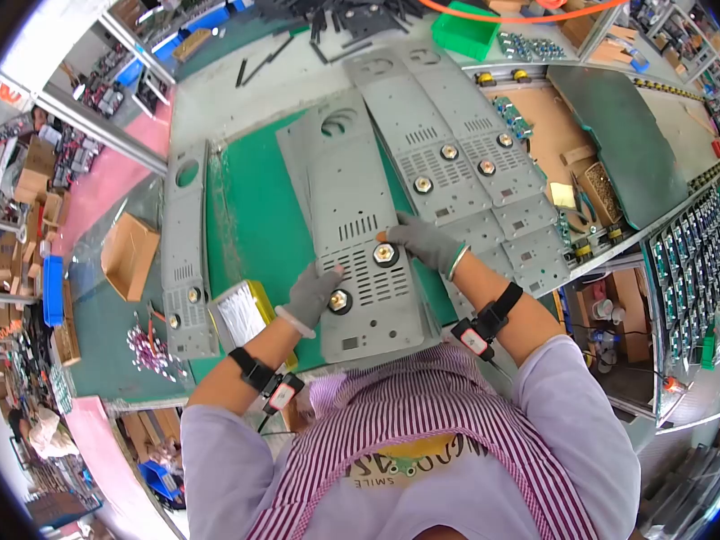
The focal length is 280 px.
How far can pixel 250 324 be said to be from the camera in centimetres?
55.3

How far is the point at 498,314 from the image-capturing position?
0.305 m

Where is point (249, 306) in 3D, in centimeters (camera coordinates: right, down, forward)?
(-23.6, 7.8, 55.6)

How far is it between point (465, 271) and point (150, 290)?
77.4 centimetres

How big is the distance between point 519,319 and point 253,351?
339mm

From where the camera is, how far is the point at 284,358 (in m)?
0.355

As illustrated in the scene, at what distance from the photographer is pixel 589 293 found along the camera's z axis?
3.481 ft

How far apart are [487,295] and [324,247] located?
26.2 centimetres

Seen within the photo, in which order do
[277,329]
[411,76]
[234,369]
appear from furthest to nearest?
[411,76] > [277,329] > [234,369]

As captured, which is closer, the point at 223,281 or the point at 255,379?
the point at 255,379

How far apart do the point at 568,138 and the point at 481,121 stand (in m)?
0.372

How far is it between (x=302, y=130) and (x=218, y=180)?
0.820 feet

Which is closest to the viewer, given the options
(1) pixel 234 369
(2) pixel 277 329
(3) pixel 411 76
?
(1) pixel 234 369

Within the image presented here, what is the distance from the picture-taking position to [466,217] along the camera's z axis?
486 mm

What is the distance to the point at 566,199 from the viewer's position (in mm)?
588

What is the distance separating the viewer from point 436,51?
1.855 feet

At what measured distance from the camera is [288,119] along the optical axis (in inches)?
24.10

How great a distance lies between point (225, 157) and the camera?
62.9 cm

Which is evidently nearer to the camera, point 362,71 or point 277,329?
point 277,329

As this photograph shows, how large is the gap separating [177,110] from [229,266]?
65.4 centimetres

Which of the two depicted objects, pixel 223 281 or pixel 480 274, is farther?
pixel 223 281

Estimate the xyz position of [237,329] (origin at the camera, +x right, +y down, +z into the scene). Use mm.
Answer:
(-271, 132, 557)

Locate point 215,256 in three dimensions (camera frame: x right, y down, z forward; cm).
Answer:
(-34.9, -3.0, 60.2)
